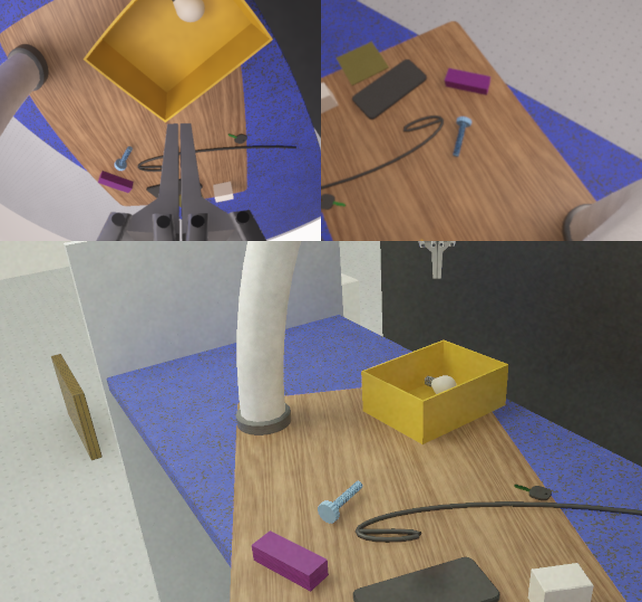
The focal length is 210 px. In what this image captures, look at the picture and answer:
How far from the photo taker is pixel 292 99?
1.132ft

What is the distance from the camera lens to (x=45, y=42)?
0.977 feet

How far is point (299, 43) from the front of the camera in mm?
543

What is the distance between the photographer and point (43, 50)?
30.8 centimetres

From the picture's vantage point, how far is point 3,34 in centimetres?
28.8

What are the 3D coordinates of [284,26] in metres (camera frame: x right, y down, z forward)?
(0.433, -0.319, 0.580)

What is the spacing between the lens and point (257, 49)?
215 mm

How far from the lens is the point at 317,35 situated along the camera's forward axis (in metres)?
0.365

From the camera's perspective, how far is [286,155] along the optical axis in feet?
1.513

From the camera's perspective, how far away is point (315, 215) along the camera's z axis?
84.5cm

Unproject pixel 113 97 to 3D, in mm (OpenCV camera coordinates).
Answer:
(-84, -40, 366)
